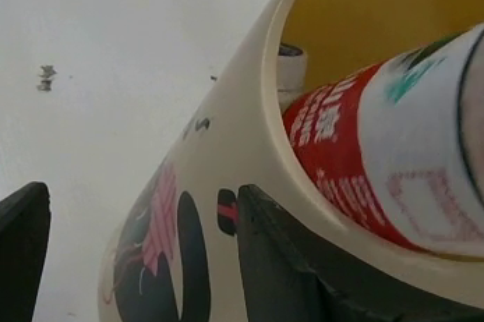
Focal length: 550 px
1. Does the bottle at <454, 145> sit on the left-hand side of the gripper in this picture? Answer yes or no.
No.
